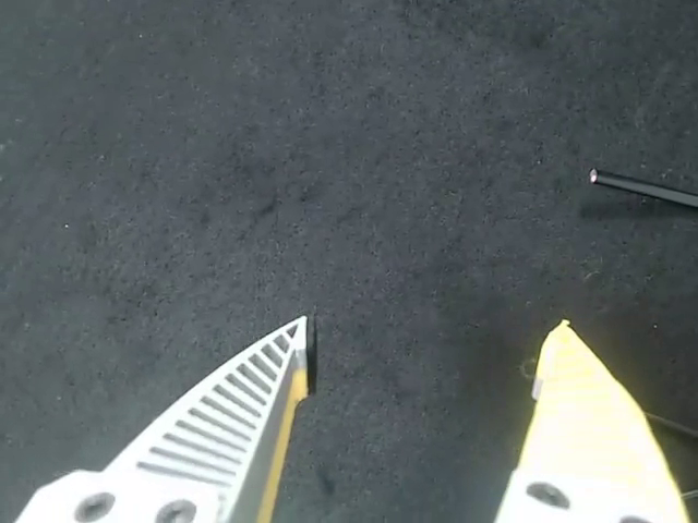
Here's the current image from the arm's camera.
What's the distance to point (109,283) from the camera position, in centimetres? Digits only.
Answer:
21.6
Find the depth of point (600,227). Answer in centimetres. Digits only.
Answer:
18.9
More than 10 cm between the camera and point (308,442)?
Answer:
Yes
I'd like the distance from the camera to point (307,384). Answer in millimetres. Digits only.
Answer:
117
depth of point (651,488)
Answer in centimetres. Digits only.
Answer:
7.1
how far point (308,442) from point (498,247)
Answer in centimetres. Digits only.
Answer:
10.8
